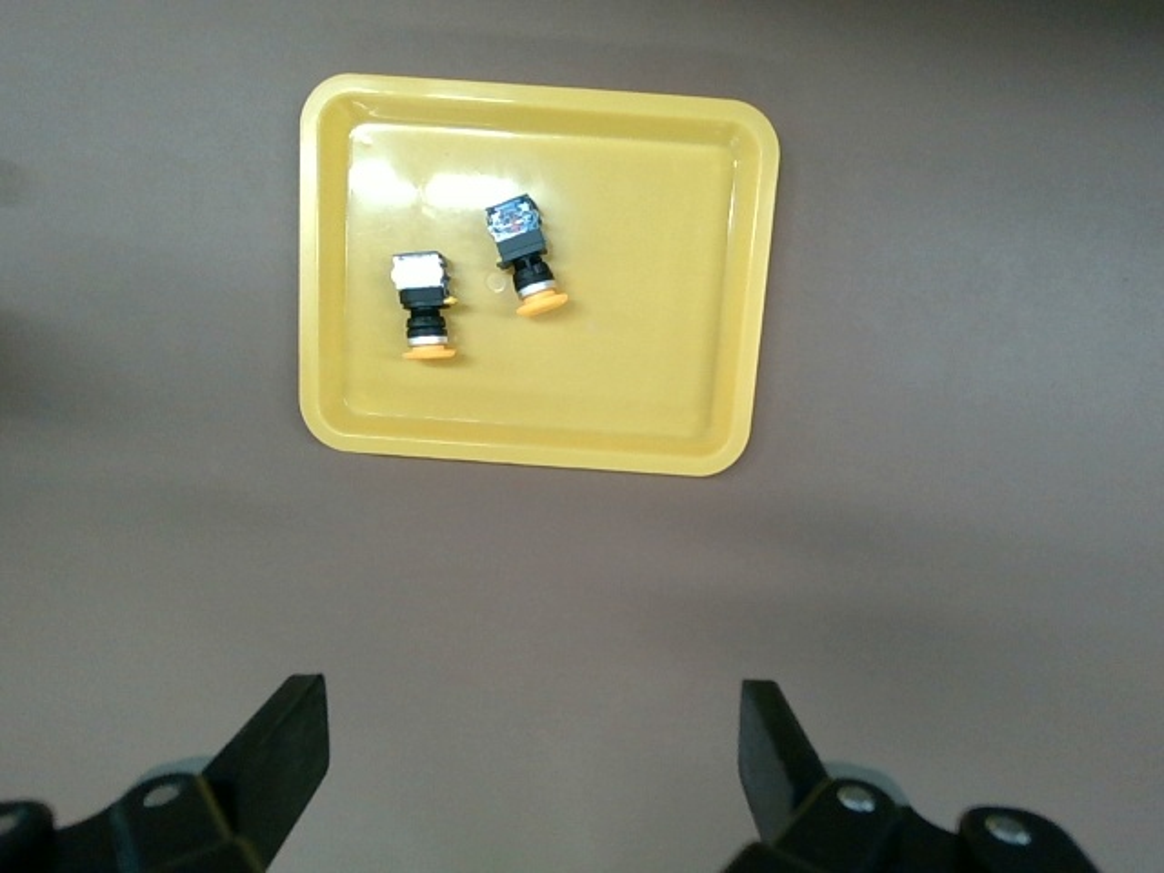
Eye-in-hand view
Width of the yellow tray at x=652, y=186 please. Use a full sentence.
Width-wise, the yellow tray at x=652, y=186 comes in at 33.5 centimeters.

